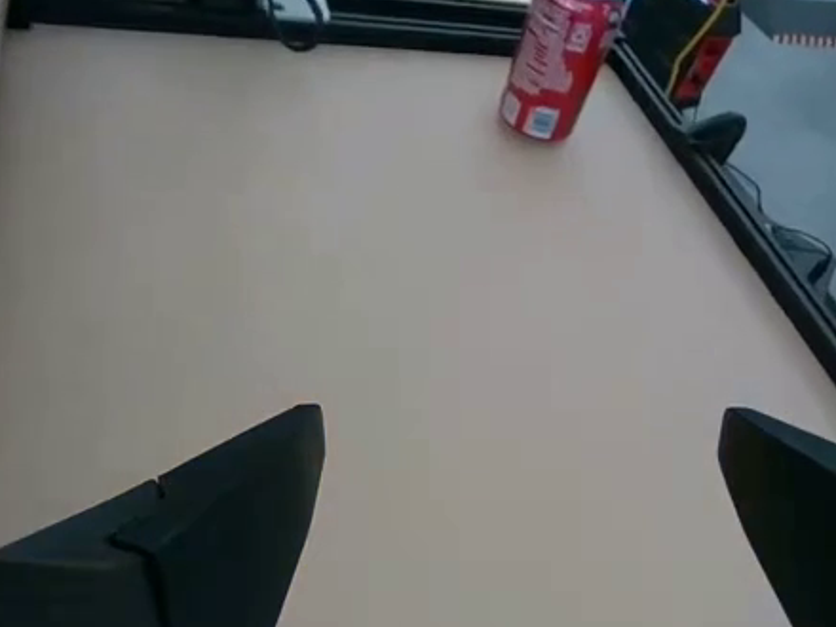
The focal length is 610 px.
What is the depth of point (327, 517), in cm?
27.9
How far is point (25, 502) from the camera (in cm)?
25.4
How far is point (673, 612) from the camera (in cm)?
28.9
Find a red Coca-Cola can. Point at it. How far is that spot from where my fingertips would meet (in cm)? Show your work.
Where the fingertips would meet: at (524, 436), depth: about 10.9 cm
Red Coca-Cola can: at (576, 10), depth: about 41.6 cm
Ahead = object depth - fingertip depth = 41.6 - 10.9 = 30.7 cm
Right of the fingertips: about 6.6 cm
Down from the fingertips: about -23.9 cm
Total distance = sqrt(ahead^2 + right^2 + down^2) = sqrt(30.7^2 + 6.6^2 + (-23.9)^2) = 39.5 cm
